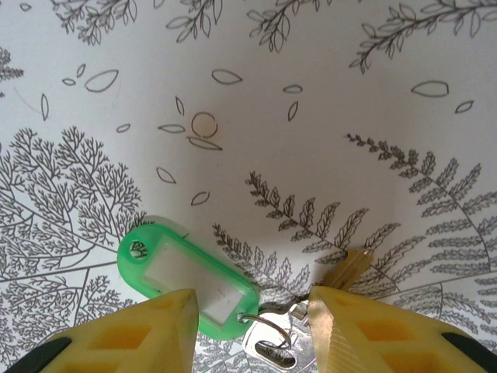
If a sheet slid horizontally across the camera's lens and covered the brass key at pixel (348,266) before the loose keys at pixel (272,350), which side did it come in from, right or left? Right
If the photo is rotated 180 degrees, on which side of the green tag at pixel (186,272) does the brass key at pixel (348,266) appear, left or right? Left
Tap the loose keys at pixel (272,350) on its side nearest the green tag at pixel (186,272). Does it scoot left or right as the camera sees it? Right
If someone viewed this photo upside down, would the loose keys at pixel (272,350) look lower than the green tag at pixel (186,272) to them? No
